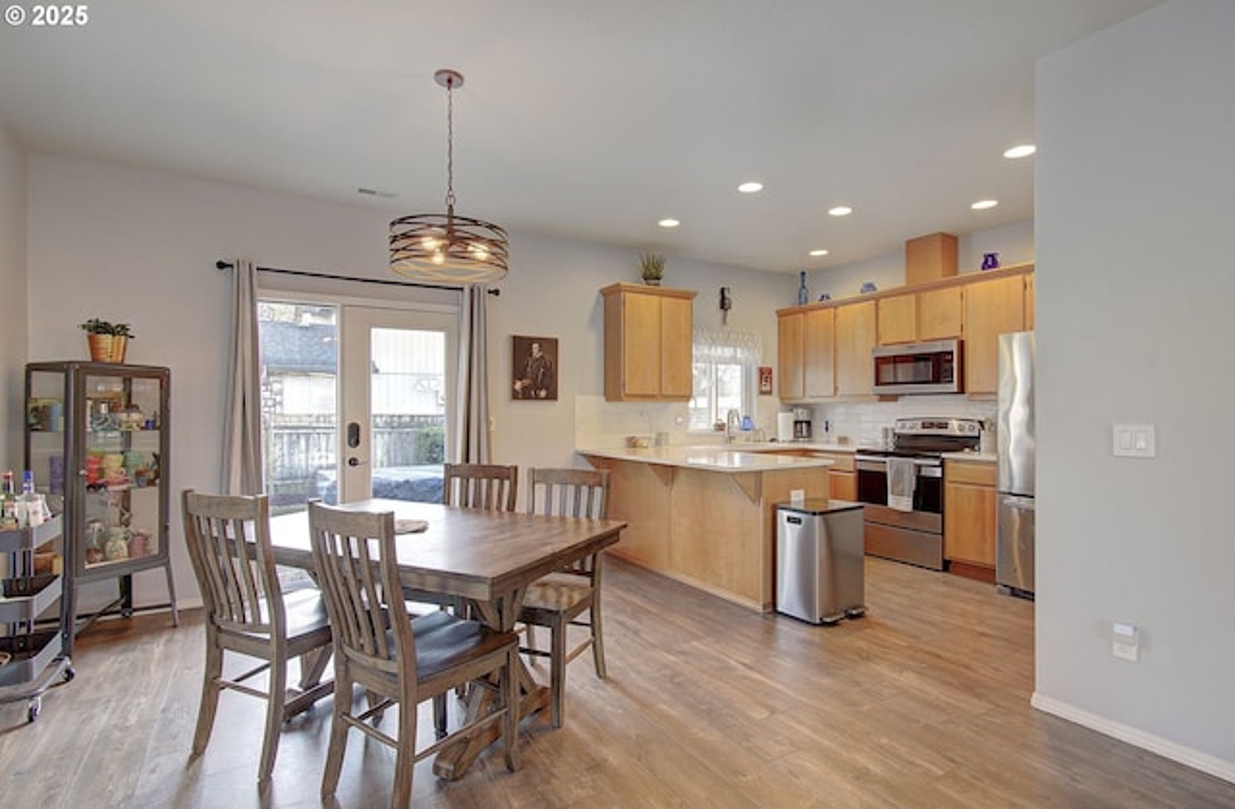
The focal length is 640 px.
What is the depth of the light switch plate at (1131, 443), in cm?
237.7
